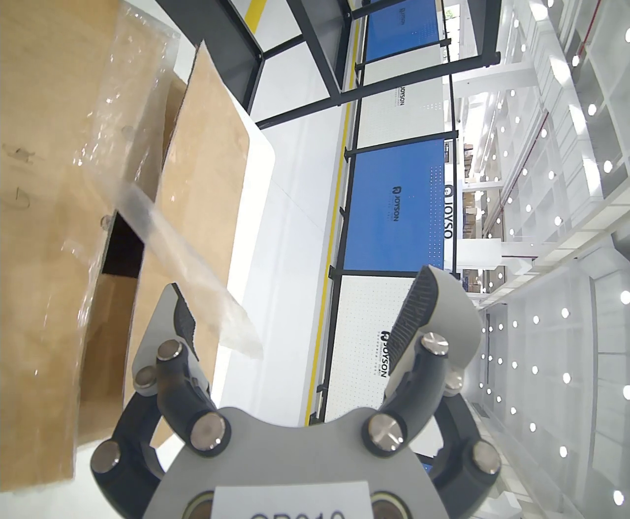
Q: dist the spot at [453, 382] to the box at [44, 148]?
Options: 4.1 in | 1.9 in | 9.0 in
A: 9.0 in
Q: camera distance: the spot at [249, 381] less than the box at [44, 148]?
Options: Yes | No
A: No
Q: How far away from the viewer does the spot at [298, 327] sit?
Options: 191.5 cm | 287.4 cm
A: 191.5 cm
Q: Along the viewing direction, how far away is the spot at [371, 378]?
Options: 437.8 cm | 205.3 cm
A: 205.3 cm
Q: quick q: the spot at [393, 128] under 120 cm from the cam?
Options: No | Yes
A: No
